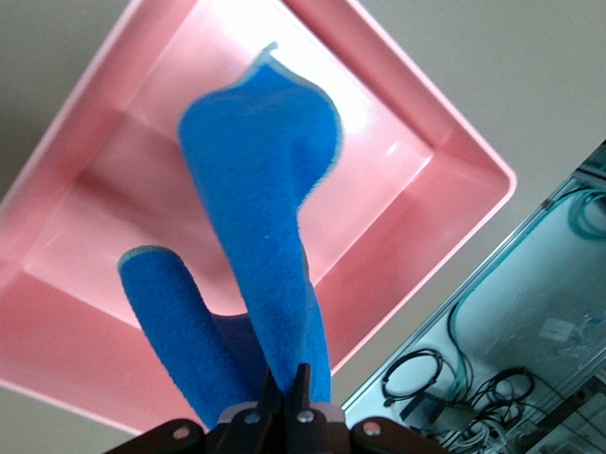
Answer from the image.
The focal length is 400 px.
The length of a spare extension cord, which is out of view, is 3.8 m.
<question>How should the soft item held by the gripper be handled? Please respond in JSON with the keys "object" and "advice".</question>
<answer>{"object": "blue cloth", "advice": "Maintain a firm pinch on the fabric and move slowly so that the loose ends do not snag on the container's rim"}</answer>
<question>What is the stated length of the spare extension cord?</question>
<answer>3.8 m</answer>
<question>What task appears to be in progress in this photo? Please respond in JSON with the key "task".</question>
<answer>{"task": "Using a gripper to lift a blue cloth out of, or lower it into, a pink bin"}</answer>
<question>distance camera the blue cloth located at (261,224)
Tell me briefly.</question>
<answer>Maybe 15.3 centimetres.</answer>
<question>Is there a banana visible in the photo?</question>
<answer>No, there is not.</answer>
